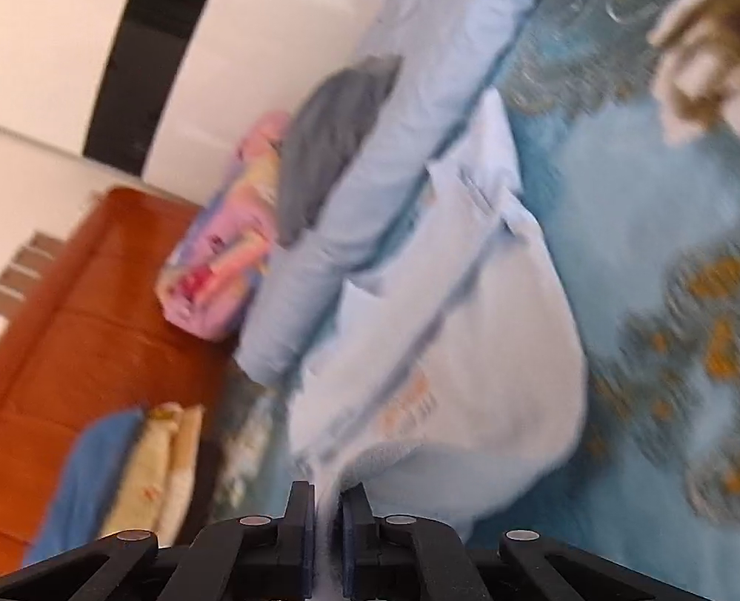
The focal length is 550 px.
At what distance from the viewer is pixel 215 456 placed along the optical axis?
99.4 cm

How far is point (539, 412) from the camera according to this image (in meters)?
0.240

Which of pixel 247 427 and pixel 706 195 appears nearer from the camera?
pixel 706 195

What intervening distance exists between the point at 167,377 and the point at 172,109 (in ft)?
3.663

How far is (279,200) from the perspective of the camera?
767 mm

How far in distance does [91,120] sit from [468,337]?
6.902 ft

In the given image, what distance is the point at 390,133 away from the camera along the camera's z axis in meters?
0.583

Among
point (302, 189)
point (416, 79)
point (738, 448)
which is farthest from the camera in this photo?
point (302, 189)

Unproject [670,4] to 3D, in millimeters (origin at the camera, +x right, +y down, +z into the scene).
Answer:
(178, -179, 258)

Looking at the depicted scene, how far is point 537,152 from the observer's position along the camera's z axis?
14.17 inches

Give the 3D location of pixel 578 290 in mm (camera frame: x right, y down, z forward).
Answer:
(102, -7, 259)

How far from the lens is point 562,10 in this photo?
0.406 m

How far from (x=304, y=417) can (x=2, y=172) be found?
6.360 ft

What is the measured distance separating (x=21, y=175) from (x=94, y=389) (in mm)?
1190

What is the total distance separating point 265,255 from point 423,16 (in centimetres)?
70.5

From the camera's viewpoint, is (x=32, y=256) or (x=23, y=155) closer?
(x=32, y=256)

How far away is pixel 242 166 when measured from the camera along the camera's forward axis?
1471mm

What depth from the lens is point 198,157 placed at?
2.012 metres

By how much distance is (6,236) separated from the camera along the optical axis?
5.154 ft

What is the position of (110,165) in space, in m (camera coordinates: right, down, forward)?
(-1.044, -0.580, 2.053)

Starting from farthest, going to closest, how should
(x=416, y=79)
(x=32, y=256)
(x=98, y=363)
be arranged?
1. (x=32, y=256)
2. (x=98, y=363)
3. (x=416, y=79)

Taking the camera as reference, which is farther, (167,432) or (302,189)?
(167,432)

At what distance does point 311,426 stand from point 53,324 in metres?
1.074
